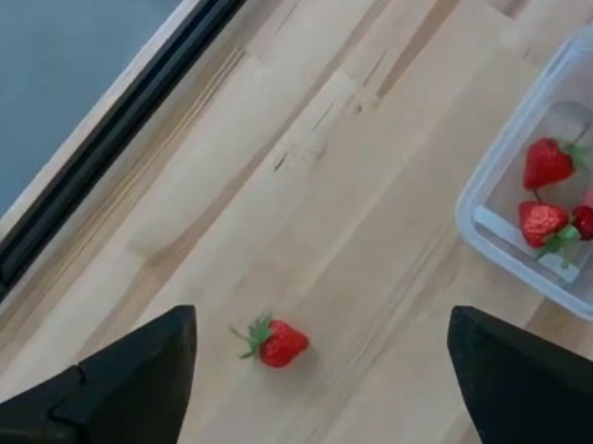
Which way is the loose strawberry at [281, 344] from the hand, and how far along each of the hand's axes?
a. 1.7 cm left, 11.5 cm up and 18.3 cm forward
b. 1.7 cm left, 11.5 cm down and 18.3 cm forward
b.

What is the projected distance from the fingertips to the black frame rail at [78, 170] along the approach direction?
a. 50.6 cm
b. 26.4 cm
b.

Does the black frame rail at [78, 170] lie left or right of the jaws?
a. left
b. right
a.

